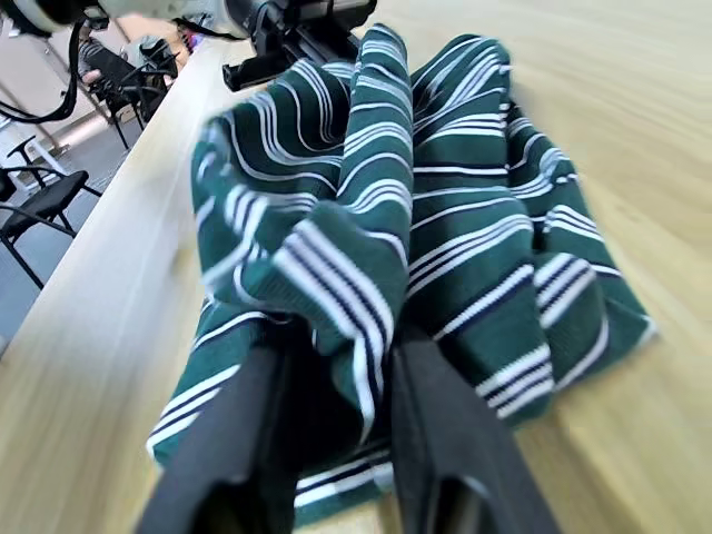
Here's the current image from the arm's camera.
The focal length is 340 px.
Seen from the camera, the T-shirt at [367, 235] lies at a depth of 9 cm.
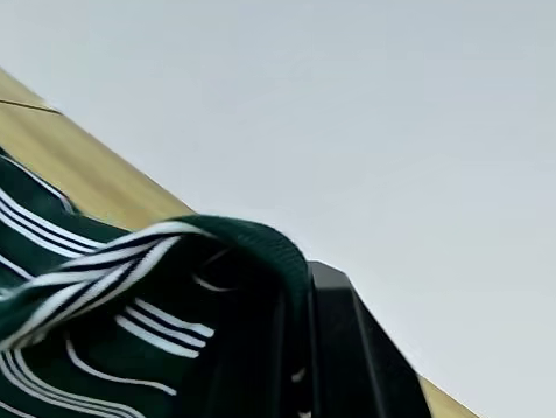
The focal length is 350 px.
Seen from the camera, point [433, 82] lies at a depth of 38 cm.
